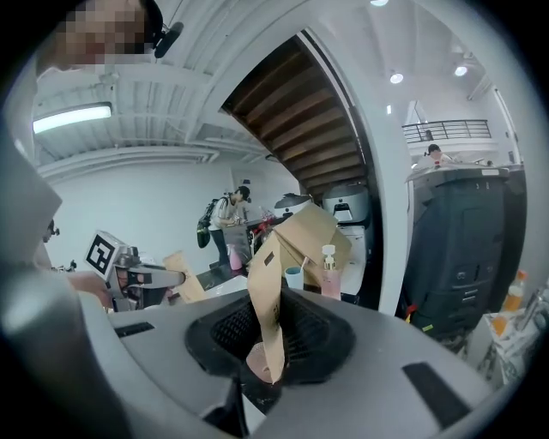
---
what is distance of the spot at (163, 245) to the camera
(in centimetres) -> About 186 cm.
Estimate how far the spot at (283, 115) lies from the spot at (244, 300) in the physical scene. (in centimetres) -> About 204 cm.
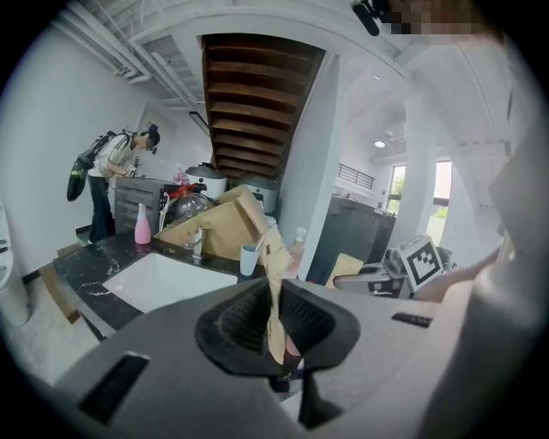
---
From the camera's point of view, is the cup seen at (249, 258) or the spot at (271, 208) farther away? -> The spot at (271, 208).
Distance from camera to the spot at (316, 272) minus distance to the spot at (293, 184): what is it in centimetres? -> About -63 cm.
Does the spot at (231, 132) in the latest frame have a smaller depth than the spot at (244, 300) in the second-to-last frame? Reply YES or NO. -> NO.
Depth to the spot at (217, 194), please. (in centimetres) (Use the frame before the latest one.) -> About 265 cm.
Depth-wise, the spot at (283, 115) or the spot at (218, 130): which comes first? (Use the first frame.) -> The spot at (283, 115).
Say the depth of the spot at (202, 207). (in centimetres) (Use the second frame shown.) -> About 86 cm.
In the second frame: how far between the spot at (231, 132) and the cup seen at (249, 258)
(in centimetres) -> About 211 cm.
